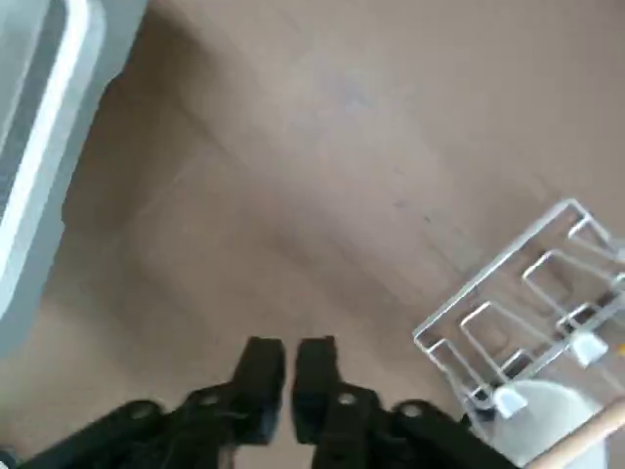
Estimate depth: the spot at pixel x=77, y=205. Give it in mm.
Approx. 420 millimeters

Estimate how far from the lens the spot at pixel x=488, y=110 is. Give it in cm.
Approx. 39 centimeters

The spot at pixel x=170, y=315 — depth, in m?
Approx. 0.44 meters

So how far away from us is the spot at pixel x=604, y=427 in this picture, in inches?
Approx. 11 inches

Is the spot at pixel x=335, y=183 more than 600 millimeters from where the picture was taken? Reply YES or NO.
NO

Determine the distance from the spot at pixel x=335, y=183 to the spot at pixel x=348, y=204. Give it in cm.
Approx. 3 centimeters

